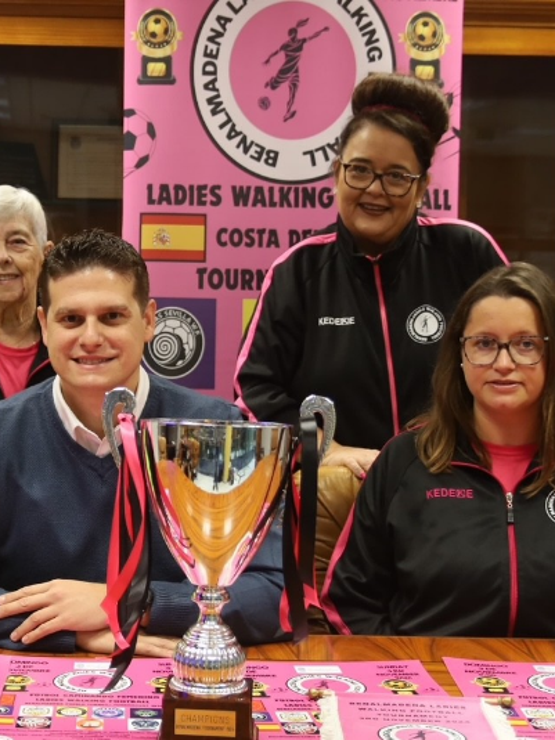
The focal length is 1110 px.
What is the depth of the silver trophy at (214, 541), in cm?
113.4
